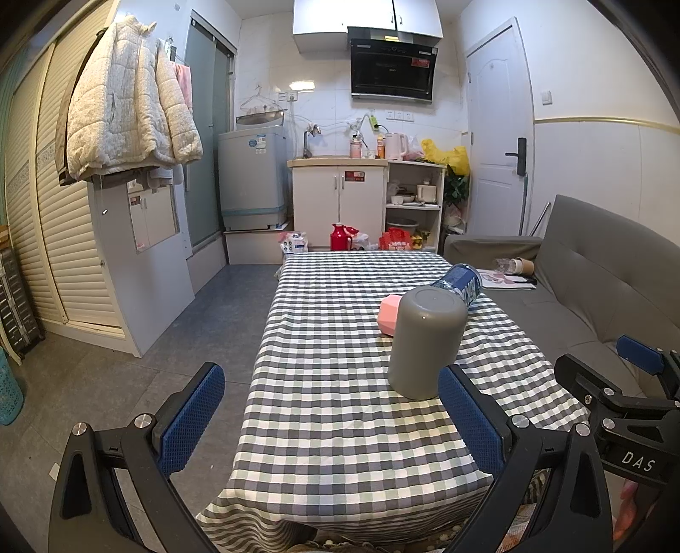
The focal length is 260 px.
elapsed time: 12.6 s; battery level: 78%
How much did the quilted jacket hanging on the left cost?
Can't tell from the photo.
So how much further back is the spot at (x=204, y=207) than the gray cup at (x=426, y=340), then, in meters?
The gap is 1.464 metres.
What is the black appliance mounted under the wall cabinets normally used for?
Extracting cooking smoke and fumes.
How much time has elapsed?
12.6 s
At what distance from the camera does the checkered table at (x=340, y=425) appear, in meters?
About 0.223 metres.
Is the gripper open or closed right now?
The gripper is open, with its two blue-padded jaws spread apart.
